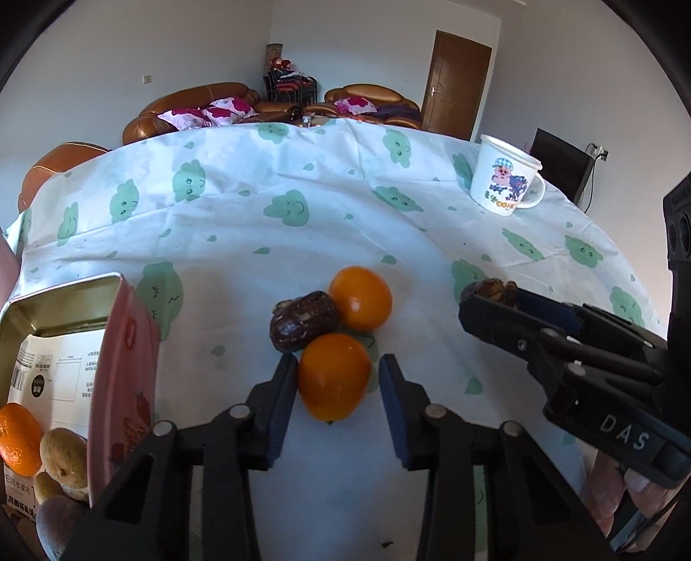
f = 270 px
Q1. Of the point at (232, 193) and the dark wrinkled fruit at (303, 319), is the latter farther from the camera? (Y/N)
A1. N.

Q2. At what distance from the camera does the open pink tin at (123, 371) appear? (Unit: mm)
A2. 87

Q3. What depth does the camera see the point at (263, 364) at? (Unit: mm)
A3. 135

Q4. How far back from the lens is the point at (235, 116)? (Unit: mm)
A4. 2051

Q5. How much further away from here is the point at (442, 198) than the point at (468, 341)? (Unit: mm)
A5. 150

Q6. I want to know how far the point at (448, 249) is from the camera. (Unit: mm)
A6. 224

